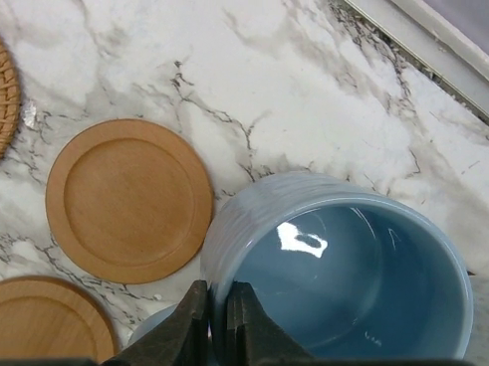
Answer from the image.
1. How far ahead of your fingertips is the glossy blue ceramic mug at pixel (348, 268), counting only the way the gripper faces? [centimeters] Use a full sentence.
For the fingertips to be even with the glossy blue ceramic mug at pixel (348, 268), the arm must advance 3.4 cm.
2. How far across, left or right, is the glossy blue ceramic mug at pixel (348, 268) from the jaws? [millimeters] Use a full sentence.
Centering the tool tip on the glossy blue ceramic mug at pixel (348, 268) calls for a sideways translation of 62 mm to the right.
